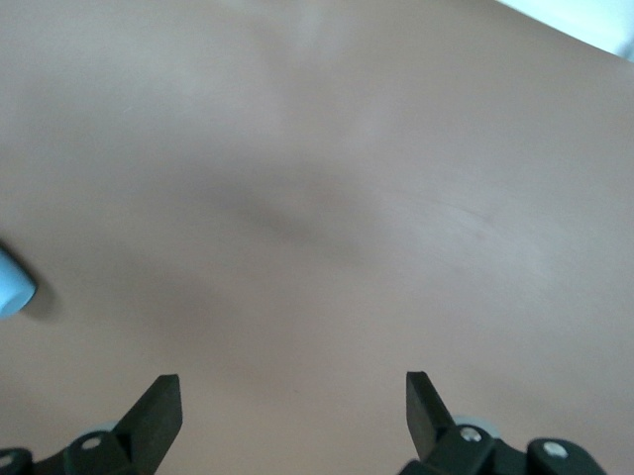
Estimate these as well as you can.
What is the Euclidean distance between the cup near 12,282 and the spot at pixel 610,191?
0.723 m

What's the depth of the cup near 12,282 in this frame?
0.483 m

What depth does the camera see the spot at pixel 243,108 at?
0.460 m

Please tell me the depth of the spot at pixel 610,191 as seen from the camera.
0.418 m

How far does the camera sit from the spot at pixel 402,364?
0.473 m

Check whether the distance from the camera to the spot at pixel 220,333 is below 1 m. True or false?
True

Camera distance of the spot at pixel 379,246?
0.459 m

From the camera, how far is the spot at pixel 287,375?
0.495 m

